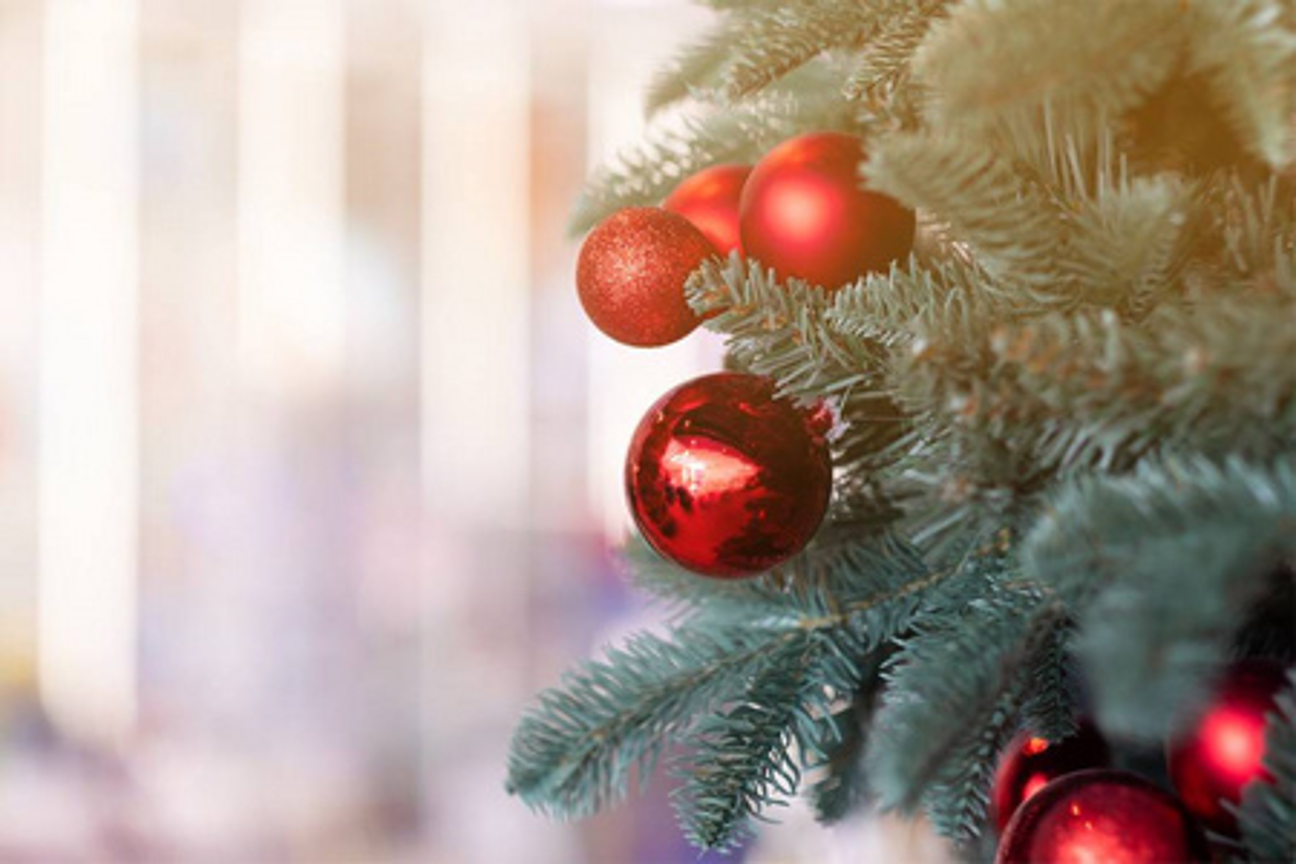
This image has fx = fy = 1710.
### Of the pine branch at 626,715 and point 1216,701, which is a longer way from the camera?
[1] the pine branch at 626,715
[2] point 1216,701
1

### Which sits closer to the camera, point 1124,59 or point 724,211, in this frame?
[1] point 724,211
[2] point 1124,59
2

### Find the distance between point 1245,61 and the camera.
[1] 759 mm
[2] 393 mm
2

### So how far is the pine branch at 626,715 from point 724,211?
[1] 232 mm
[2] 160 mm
2

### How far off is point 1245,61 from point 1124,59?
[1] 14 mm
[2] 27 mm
2

